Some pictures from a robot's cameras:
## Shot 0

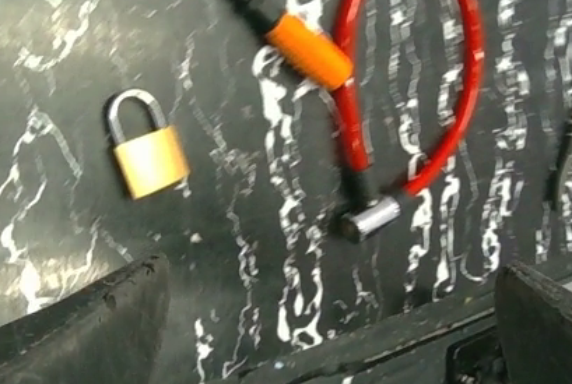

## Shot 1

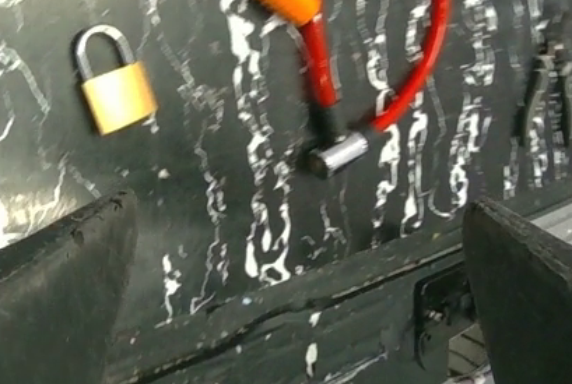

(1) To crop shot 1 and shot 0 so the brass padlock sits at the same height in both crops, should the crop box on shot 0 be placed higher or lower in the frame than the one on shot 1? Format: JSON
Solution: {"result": "lower"}
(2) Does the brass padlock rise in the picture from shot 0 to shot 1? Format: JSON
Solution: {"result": "yes"}
